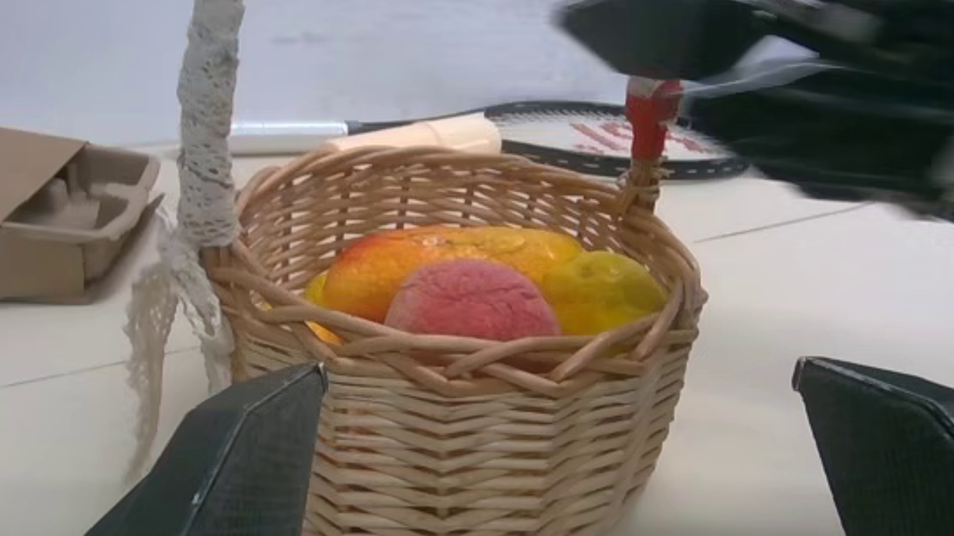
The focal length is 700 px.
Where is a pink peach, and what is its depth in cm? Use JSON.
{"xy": [470, 302], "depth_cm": 22.3}
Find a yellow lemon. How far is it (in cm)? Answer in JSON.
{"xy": [605, 283], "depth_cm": 28.1}
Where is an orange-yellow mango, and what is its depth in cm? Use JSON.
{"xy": [394, 262], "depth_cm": 28.8}
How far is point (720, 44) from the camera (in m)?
0.219
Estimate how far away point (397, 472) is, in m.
0.219
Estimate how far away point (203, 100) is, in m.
0.198
